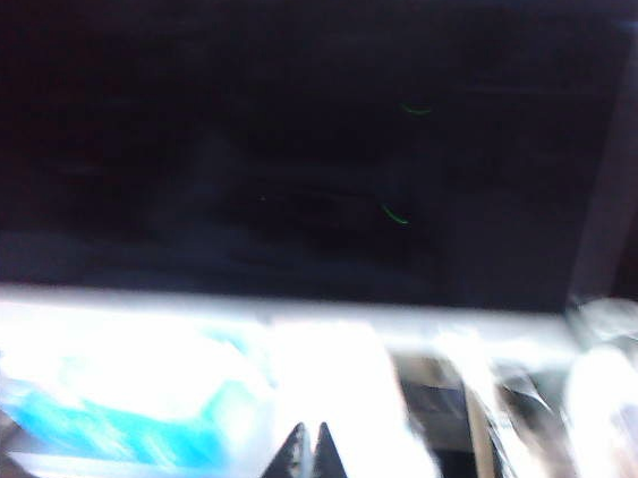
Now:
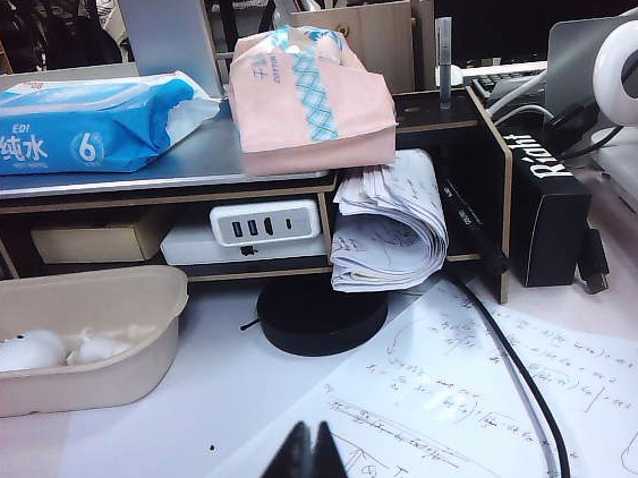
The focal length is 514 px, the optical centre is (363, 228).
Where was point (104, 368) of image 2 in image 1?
out of view
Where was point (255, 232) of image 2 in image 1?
out of view
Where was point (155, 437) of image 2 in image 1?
out of view
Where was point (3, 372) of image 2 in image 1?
out of view
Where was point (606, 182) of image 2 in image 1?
hidden
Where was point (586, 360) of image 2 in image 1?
out of view
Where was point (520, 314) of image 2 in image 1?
out of view
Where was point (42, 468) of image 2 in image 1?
out of view
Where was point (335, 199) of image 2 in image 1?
out of view
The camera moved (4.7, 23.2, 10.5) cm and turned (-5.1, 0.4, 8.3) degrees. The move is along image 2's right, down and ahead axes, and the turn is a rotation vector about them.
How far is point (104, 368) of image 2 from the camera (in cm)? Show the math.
In image 1: out of view, so can't triangulate
Depth ≈ 30.9 cm
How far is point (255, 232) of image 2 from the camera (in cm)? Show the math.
In image 1: out of view, so can't triangulate
Depth ≈ 37.5 cm
